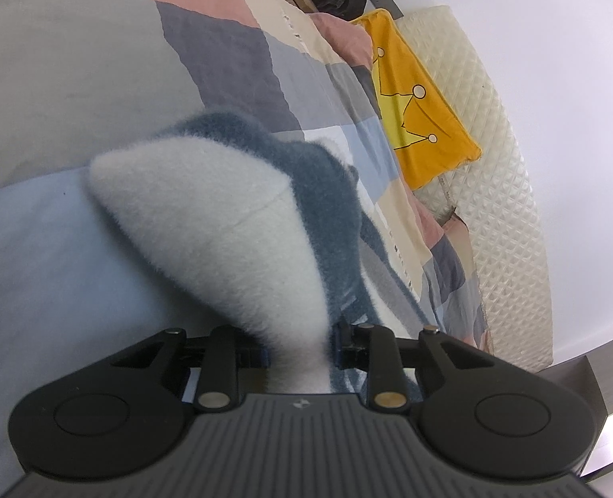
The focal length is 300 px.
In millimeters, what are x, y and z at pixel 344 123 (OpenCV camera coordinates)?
(75, -241, 546)

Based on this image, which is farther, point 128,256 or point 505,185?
point 505,185

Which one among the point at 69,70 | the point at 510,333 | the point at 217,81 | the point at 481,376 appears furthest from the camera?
the point at 510,333

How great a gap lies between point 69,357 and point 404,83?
1.014m

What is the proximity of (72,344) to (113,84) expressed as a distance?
5.39 inches

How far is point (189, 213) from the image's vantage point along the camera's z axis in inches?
3.94

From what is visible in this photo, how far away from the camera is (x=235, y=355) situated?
0.086 meters

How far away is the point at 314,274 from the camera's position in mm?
113

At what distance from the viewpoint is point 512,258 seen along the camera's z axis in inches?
41.13

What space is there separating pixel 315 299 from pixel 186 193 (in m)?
0.061

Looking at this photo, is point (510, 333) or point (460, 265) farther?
point (510, 333)

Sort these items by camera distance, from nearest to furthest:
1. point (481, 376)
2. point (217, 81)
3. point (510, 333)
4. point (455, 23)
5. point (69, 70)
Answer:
point (481, 376), point (69, 70), point (217, 81), point (455, 23), point (510, 333)

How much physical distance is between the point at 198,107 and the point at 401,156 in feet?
2.614

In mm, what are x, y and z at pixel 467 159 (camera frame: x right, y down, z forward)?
(565, -308, 913)

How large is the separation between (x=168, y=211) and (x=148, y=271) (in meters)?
0.044

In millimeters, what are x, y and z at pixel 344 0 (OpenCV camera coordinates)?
(140, -883, 794)

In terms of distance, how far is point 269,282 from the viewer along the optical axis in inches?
4.10

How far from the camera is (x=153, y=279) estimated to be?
0.128 meters

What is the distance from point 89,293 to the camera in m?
0.104

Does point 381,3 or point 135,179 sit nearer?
point 135,179

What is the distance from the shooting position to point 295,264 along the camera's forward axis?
108mm

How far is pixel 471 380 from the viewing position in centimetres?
6.3

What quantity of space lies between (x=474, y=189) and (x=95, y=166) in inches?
46.29
